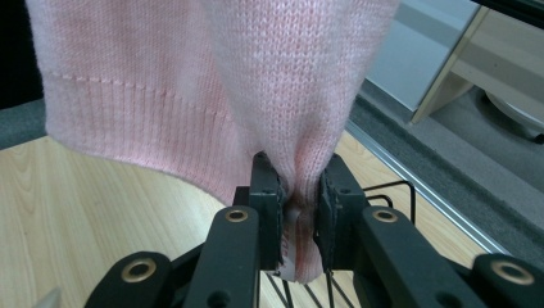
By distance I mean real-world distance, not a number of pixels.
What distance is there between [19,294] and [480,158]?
63.82 inches

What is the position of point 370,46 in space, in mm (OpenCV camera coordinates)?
(29, -32, 82)

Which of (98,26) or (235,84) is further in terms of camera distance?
(98,26)

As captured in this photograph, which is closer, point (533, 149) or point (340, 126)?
point (340, 126)

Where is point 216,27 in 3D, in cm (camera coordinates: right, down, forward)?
(-1.6, -3.6, 7.9)

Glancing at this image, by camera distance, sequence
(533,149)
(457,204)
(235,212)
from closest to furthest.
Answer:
(235,212) → (457,204) → (533,149)

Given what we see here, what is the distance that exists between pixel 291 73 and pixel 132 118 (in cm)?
9.8

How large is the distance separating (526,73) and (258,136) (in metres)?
1.325

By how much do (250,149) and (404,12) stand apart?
141.1 cm

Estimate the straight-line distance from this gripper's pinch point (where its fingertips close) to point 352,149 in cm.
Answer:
38.7

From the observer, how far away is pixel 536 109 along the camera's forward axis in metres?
1.013

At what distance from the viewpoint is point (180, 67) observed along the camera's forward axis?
12.9 cm

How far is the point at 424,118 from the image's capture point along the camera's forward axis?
146.5 cm

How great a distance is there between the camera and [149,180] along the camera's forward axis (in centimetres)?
40.3

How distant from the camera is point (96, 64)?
0.117 m

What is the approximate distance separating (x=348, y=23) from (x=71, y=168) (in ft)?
1.507

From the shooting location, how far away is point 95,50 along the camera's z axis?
0.370ft

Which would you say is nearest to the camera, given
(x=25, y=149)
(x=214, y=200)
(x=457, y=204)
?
(x=214, y=200)

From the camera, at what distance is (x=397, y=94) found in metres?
1.437

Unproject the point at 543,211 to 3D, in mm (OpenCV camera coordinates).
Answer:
(1119, 232, 1137)

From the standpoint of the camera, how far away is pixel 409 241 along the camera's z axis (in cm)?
6.2

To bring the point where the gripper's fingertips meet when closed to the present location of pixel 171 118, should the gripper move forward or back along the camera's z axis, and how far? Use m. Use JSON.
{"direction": "forward", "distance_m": 0.033}

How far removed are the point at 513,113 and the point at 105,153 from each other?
1.853 meters

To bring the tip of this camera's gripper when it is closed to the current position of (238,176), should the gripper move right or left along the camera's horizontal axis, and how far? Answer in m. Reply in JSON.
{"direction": "left", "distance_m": 0.027}

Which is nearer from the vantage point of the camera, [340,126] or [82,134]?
[340,126]

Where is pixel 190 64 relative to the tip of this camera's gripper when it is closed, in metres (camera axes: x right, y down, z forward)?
(-0.045, -0.049, 0.013)

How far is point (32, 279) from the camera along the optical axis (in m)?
0.309
